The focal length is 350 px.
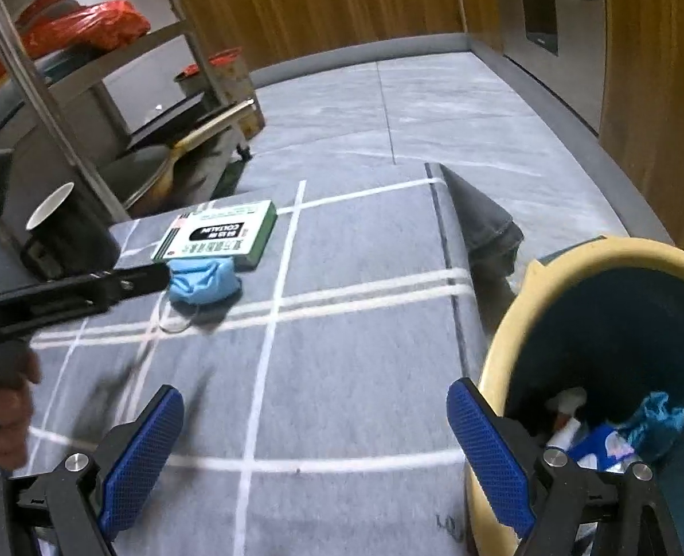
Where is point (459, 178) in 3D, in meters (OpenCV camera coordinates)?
(0.128, -0.107, 0.358)

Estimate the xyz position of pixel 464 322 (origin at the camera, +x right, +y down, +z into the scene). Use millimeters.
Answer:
(81, 29, 221)

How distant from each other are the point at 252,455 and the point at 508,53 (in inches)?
48.44

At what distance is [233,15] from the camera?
1208 mm

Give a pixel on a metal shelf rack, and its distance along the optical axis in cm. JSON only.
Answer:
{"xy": [48, 83], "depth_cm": 31.1}

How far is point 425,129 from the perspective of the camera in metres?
0.867

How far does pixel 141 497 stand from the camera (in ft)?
0.223

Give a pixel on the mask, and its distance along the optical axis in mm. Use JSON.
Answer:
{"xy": [203, 280], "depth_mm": 265}

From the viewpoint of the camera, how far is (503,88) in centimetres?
97.7

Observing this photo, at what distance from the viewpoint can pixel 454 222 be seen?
0.285 m

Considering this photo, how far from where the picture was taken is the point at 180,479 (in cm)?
18.9

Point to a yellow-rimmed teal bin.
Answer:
(649,370)

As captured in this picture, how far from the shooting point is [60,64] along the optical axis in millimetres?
327

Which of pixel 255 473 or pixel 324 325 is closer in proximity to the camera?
pixel 255 473

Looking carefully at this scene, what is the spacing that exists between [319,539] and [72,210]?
0.403 metres

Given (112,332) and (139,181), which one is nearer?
(112,332)

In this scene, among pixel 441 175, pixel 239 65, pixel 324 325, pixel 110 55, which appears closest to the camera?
pixel 324 325

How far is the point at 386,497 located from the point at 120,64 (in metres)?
0.695

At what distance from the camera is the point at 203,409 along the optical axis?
22.4 cm

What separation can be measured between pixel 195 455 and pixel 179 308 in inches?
5.69
